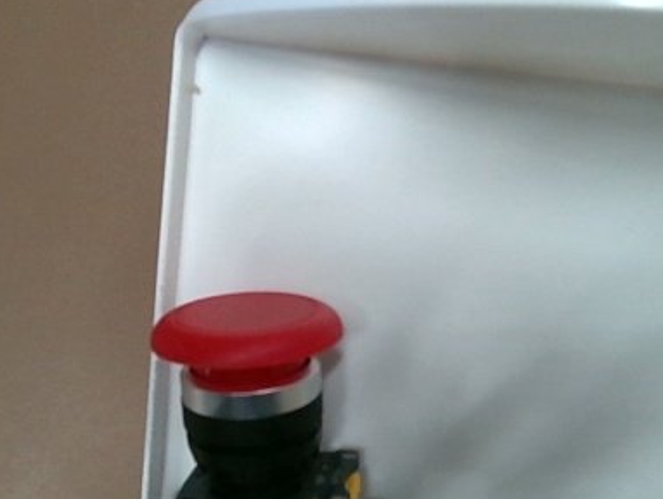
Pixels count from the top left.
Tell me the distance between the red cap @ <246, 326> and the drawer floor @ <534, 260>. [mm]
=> 66 mm
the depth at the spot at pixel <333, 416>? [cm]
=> 16.3 cm
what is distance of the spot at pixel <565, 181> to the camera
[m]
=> 0.148 m
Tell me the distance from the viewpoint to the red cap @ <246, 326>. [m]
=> 0.134 m
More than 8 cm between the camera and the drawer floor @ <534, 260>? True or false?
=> true
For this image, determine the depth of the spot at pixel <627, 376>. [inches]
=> 5.9 in
